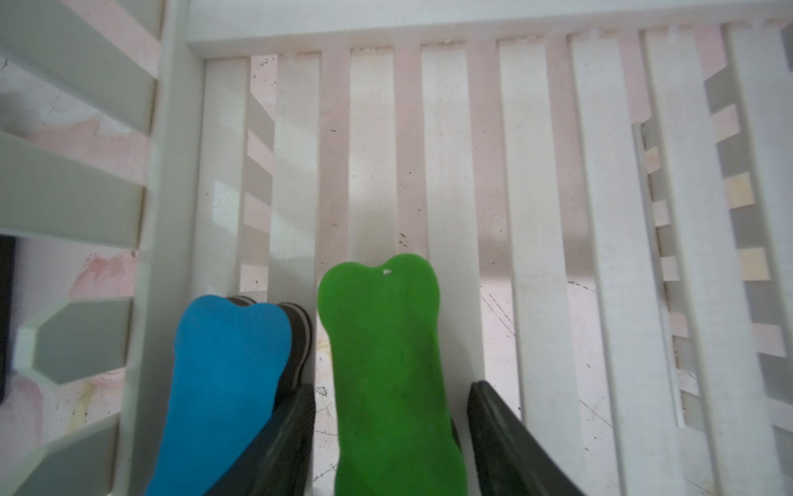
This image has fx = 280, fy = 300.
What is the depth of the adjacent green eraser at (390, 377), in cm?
8.3
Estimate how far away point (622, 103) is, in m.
0.108
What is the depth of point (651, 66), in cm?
10.9
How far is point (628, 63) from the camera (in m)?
0.116
